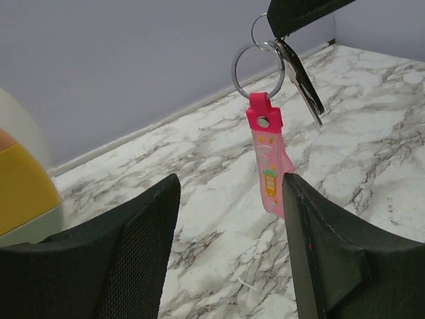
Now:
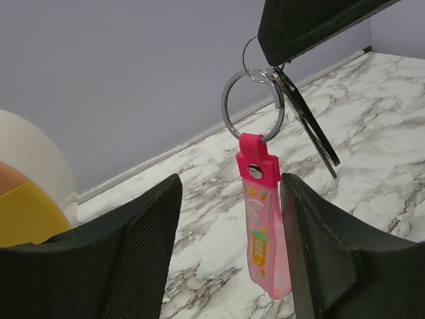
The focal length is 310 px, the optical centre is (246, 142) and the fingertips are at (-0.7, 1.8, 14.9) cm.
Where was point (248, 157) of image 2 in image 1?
[257, 110]
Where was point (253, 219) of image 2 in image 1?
[264, 161]
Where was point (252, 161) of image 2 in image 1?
[260, 114]
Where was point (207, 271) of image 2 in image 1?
[190, 236]
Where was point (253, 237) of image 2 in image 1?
[265, 175]
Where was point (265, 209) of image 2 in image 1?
[273, 150]
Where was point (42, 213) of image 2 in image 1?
[31, 178]
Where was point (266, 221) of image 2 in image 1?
[275, 160]
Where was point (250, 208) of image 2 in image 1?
[260, 152]
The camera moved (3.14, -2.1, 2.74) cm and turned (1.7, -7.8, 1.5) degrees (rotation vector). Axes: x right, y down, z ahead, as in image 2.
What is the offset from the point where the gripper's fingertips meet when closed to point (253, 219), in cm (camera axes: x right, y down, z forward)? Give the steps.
Same point in image 1: (264, 161)
Lens distortion: small
Without the rotation = (264, 161) rotated by (-1.7, 7.8, -1.5) degrees = (308, 170)
Shift in x = 308 − 253 = 55 px
Pixels from centre = 308 − 246 = 62 px
Depth = (focal length × move right − pixels from centre × move ahead) ÷ shift = (310 × 3.14 − 62 × 2.74) ÷ 55 = (973.4 − 169.88) ÷ 55 = 803.52 ÷ 55 = 14.6 cm
Right of the camera = (x − centre x) × depth ÷ focal length = (253 − 246) × 14.6 ÷ 310 = 0.3 cm
Down from the camera = (y − centre y) × depth ÷ focal length = (219 − 142) × 14.6 ÷ 310 = 3.6 cm
From the fingertips = (right, down, depth) − fingertips = (0.3, 3.6, 14.6) − (-0.7, 1.8, 14.9) = (1.0, 1.8, -0.3) cm
Would closing now pinch that exact spot? yes
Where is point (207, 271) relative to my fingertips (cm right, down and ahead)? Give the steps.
Same point in image 1: (190, 236)
Lens distortion: small
Without the rotation = (190, 236) rotated by (-1.7, 7.8, -1.5) degrees = (235, 246)
Shift in x = 235 − 207 = 28 px
Pixels from centre = 235 − 246 = -11 px
Depth = (focal length × move right − pixels from centre × move ahead) ÷ shift = (310 × 3.14 − (-11) × 2.74) ÷ 28 = (973.4 − (-30.14)) ÷ 28 = 1003.54 ÷ 28 = 35.8 cm
Right of the camera = (x − centre x) × depth ÷ focal length = (207 − 246) × 35.8 ÷ 310 = -4.5 cm
Down from the camera = (y − centre y) × depth ÷ focal length = (271 − 142) × 35.8 ÷ 310 = 14.9 cm
From the fingertips = (right, down, depth) − fingertips = (-4.5, 14.9, 35.8) − (-0.7, 1.8, 14.9) = (-3.8, 13.1, 20.9) cm
Would closing now pinch that exact spot? no
